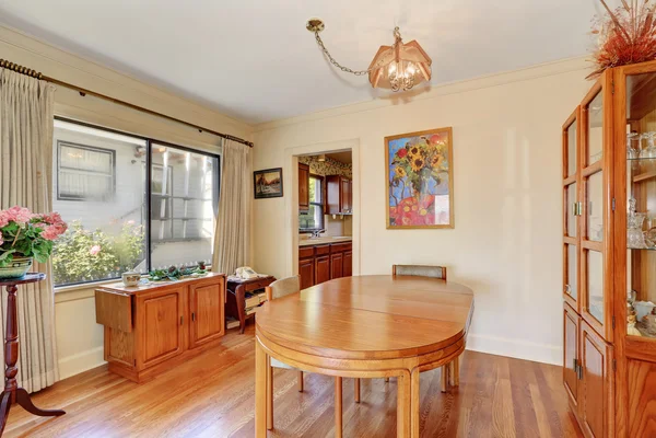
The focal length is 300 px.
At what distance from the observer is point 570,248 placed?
2.03 meters

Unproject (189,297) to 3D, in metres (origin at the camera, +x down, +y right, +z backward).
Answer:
(0.71, -1.26, -2.77)

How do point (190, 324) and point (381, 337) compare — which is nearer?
point (381, 337)

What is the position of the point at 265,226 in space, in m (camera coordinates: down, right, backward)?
(0.10, -0.85, -4.12)

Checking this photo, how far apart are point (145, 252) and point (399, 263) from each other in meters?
2.59

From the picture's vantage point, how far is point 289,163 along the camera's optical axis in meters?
3.88

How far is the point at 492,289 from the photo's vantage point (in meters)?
2.79

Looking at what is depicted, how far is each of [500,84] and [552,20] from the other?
752mm

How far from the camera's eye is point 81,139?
8.61 feet

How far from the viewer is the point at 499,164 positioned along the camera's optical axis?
2771 mm

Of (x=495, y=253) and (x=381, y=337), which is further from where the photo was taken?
(x=495, y=253)

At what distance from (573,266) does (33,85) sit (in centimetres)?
386

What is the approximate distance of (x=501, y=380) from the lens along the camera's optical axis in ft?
7.53

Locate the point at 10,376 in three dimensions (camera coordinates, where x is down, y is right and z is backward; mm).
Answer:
(928, -1879, -1800)

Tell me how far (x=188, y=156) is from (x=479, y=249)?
3.27 meters

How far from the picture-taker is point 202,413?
1926 mm

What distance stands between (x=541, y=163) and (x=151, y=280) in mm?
3556

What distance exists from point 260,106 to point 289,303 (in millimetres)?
2591

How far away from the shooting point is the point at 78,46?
2.29 m

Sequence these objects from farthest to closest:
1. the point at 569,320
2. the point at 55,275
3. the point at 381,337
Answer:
the point at 55,275
the point at 569,320
the point at 381,337

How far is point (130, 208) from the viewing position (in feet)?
9.67

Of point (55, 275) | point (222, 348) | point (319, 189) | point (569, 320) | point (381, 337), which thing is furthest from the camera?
point (319, 189)

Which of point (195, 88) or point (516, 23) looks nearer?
point (516, 23)
